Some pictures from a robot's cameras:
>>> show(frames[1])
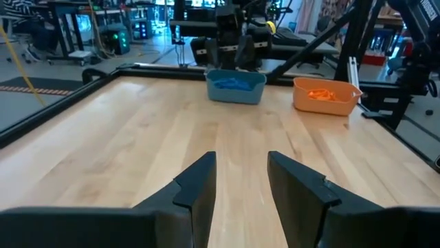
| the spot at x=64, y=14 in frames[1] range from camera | 143.0 in |
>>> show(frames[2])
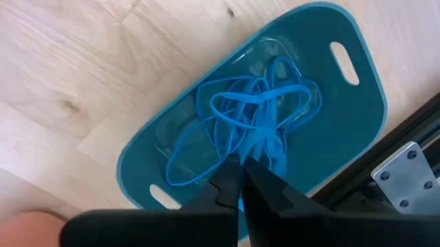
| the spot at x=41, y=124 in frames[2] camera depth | 6.2 in |
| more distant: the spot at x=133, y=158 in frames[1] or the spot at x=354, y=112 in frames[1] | the spot at x=354, y=112 in frames[1] |
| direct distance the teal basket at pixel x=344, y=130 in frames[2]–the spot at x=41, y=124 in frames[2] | 8.6 in |
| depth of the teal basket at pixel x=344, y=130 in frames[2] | 6.3 in |
